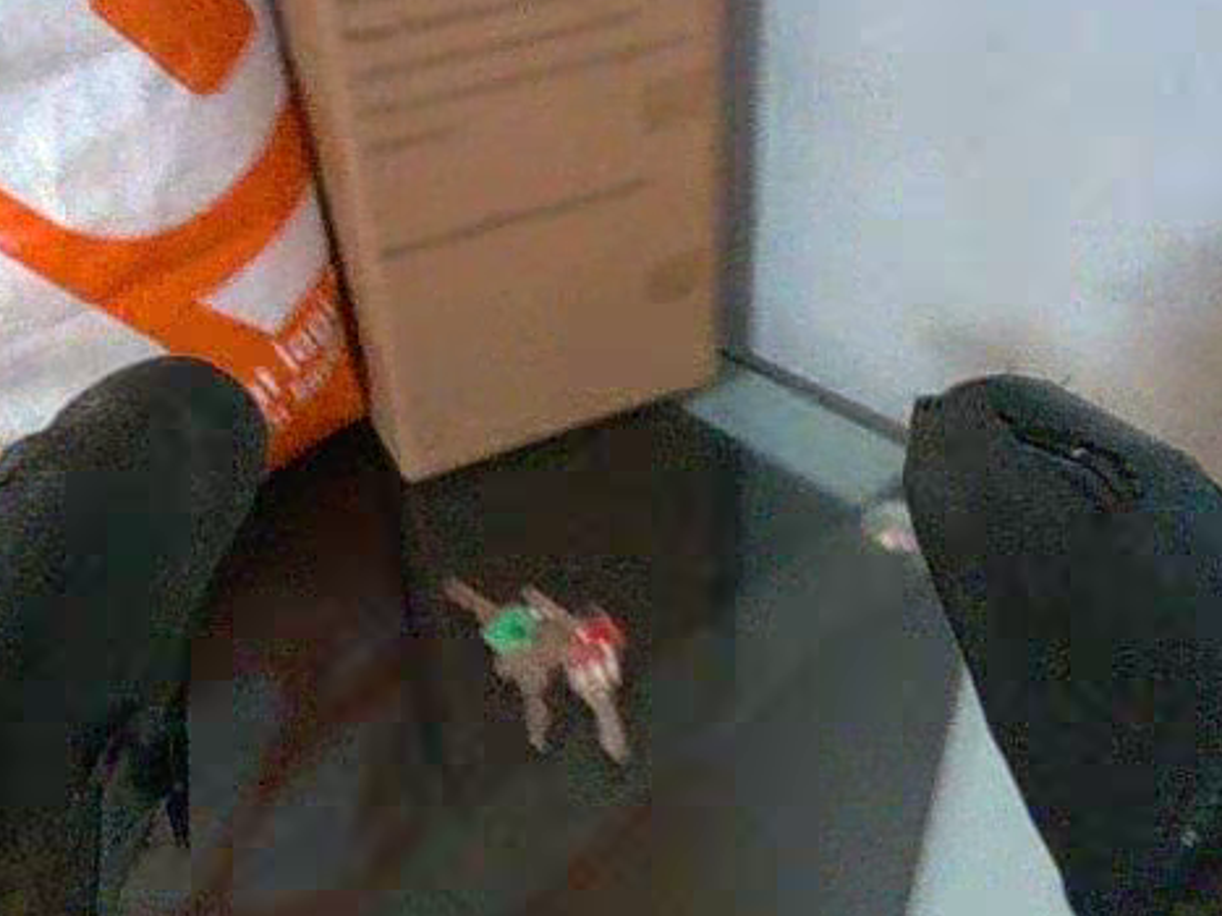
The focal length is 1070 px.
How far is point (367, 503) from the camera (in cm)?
50.4
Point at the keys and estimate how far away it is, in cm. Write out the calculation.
Pixel: (548, 652)
Edge pixels: (513, 684), (616, 626)
Span in the image = √((616 − 513)² + (684 − 626)²) = 118 px
Physical span ≈ 4.8 cm
Distance = focal length × physical span / span in the image = 1070 × 4.8 / 118 = 43.5 cm
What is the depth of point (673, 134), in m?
0.473
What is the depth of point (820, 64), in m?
0.485
